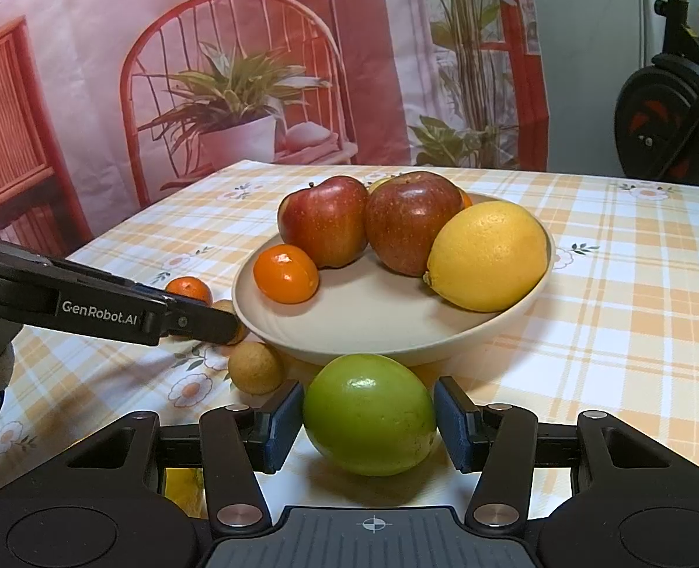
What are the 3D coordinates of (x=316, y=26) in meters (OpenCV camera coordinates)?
(-0.064, -0.468, 0.692)

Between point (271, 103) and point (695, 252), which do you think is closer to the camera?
point (695, 252)

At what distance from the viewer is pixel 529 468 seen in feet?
0.225

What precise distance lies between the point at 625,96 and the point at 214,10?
1216 mm

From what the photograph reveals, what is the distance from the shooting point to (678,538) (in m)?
0.040

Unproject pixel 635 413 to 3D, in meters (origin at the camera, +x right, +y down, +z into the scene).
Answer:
(0.120, 0.055, 0.149)

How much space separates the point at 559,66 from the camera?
1220 millimetres

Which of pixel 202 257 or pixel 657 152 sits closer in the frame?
pixel 202 257

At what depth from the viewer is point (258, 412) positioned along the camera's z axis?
10.7cm

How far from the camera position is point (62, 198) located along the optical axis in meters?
0.652

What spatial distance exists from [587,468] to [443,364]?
14.0cm

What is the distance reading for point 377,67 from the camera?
30.33 inches

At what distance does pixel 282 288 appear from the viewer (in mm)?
264

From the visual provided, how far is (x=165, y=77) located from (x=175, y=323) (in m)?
0.628

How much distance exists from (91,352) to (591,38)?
1.604 m

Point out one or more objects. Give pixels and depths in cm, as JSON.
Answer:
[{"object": "green fruit", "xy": [369, 414], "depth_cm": 12.2}]

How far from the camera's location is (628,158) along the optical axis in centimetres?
118.6

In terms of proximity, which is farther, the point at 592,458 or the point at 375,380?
the point at 375,380
